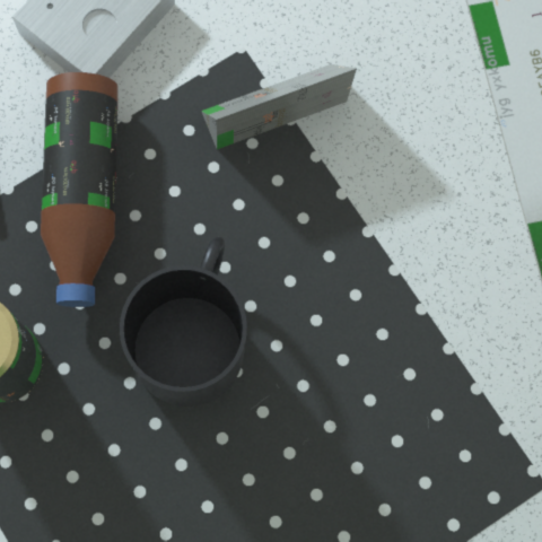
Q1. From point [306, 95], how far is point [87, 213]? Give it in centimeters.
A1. 19.8

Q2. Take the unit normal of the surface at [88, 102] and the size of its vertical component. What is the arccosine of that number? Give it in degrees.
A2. 18

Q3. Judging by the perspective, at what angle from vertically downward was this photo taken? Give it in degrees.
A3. 12

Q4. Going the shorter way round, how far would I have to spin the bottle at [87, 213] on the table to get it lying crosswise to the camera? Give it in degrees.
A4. 90

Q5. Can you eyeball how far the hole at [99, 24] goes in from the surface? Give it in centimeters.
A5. 0.4

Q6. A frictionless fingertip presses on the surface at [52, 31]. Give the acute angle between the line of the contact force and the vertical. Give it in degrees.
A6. 0

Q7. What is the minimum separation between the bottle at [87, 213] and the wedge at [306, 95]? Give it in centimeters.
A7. 7.1

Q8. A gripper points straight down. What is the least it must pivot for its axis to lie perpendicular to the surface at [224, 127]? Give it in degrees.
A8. 90

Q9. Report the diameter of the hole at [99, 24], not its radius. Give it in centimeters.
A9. 2.9

